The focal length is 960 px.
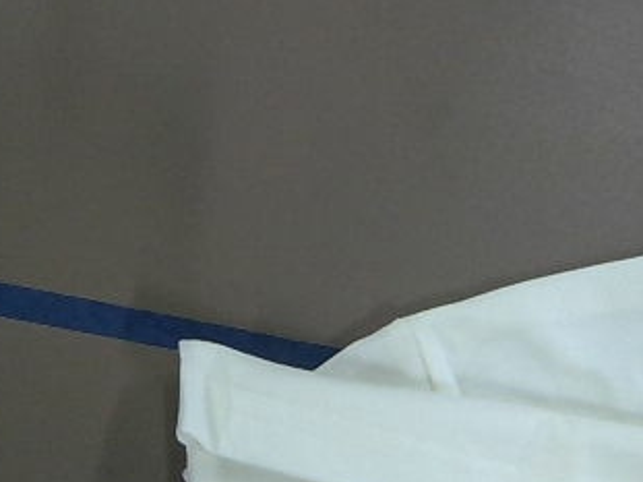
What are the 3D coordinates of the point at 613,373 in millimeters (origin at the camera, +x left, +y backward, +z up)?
(-92, -316, -41)

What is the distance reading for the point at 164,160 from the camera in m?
0.307

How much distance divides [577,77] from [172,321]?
16.0 cm

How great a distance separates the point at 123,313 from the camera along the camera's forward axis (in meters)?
0.298

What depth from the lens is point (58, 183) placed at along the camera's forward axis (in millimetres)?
301

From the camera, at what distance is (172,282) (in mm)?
302

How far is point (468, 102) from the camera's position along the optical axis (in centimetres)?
32.5

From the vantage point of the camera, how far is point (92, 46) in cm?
30.9

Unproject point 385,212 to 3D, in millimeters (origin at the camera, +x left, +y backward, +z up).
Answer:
(-21, -316, 10)

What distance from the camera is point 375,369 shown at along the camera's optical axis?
30.2 centimetres

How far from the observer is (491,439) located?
11.90 inches

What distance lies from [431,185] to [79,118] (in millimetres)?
117

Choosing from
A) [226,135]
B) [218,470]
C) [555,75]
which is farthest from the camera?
[555,75]

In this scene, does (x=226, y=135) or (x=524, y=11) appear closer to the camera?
(x=226, y=135)

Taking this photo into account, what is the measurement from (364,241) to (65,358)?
10.1cm

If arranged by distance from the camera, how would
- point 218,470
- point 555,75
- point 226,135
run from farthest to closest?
point 555,75 → point 226,135 → point 218,470

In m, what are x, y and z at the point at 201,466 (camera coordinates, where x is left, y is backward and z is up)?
(0.036, -0.290, -0.066)

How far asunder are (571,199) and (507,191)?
0.86 inches

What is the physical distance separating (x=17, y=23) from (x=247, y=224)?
100mm

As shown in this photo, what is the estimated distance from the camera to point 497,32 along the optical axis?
13.02 inches

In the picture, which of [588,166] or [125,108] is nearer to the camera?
[125,108]

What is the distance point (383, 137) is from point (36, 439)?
0.473 ft

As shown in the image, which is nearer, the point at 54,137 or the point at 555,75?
the point at 54,137
